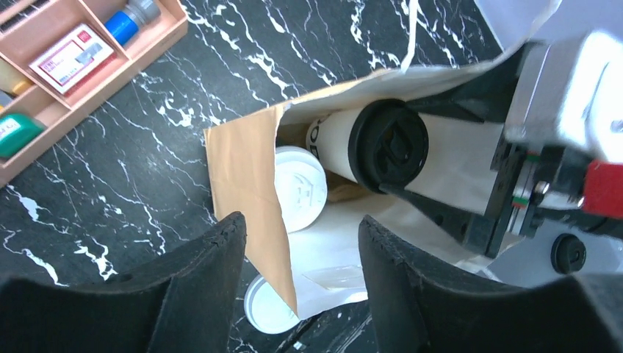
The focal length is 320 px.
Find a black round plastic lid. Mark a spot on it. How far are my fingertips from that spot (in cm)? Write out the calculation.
Where the fingertips would meet: pixel (300, 217), depth: about 14.9 cm
Black round plastic lid: pixel (388, 143), depth: about 27.7 cm
Ahead = object depth - fingertip depth = 27.7 - 14.9 = 12.8 cm
Right of the fingertips: about 7.4 cm
Down from the fingertips: about -5.0 cm
Total distance = sqrt(ahead^2 + right^2 + down^2) = sqrt(12.8^2 + 7.4^2 + (-5.0)^2) = 15.6 cm
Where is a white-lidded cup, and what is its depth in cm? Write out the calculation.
Location: (299, 172)
Opposite edges: (292, 146), (310, 224)
Size in the image = sqrt((310 - 292)^2 + (224 - 146)^2) = 80 px
True size: about 8.0 cm
Depth = focal length * true size / size in the image = 320 * 8.0 / 80 = 32.0 cm
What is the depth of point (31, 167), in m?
0.34
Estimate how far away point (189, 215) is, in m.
0.40
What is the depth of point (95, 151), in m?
0.36
